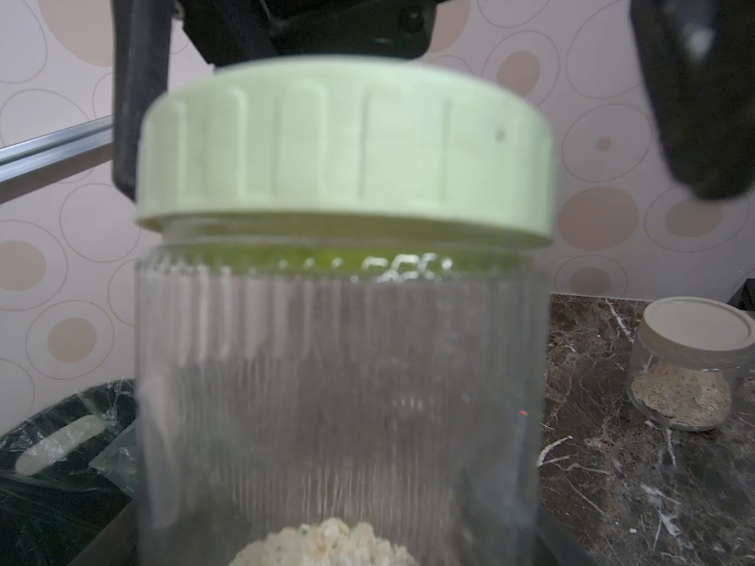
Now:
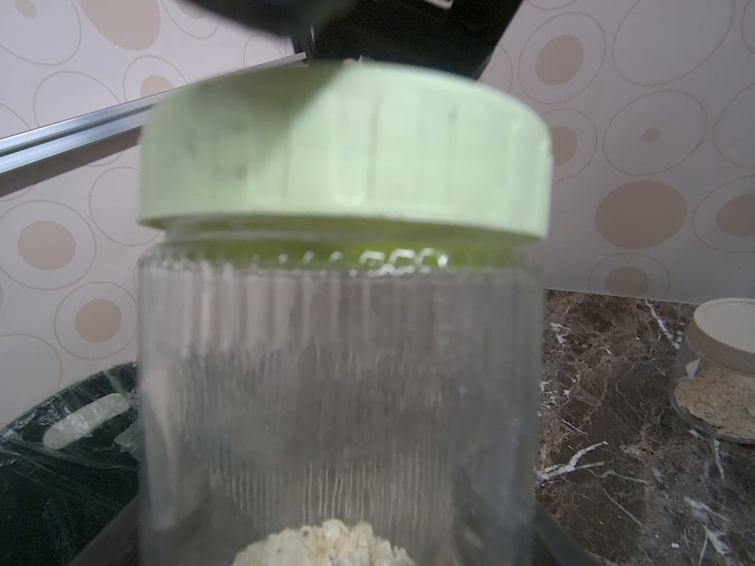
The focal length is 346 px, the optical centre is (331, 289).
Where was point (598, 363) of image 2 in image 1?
[563, 361]
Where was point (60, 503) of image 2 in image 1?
[35, 529]
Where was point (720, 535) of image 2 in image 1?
[672, 518]
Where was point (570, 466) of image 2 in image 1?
[539, 461]
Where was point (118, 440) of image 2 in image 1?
[94, 463]
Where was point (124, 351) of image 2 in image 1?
[99, 370]
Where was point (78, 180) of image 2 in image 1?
[48, 198]
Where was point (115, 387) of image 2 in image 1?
[90, 409]
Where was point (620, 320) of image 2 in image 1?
[583, 318]
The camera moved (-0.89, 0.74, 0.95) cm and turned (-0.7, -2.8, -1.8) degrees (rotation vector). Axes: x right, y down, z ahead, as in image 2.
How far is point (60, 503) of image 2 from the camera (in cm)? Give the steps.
In image 1: (35, 529)
Lens distortion: small, but non-square pixels can throw off triangulation
Depth ≈ 28.1 cm
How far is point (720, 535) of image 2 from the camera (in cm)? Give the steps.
In image 1: (672, 518)
Lens distortion: small, but non-square pixels can throw off triangulation
Depth ≈ 29.1 cm
